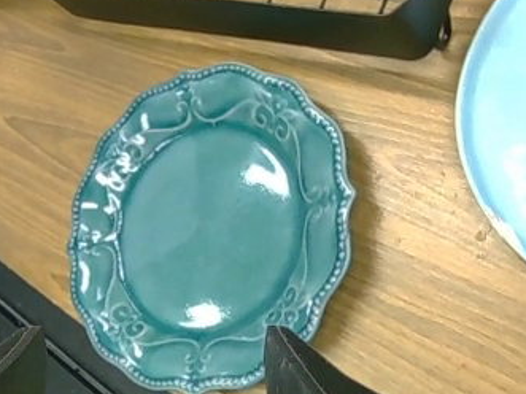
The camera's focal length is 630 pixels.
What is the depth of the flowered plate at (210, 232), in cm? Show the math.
Physical size ≈ 19.9 cm
Opposite edges: (199, 393), (223, 65)
Size in the image = √((223 − 199)² + (393 − 65)²) = 329 px
Distance = focal length × physical size / size in the image = 630 × 19.9 / 329 = 38.1 cm
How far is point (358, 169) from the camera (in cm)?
35.1
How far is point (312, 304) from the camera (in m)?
0.331
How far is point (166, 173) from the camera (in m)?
0.418
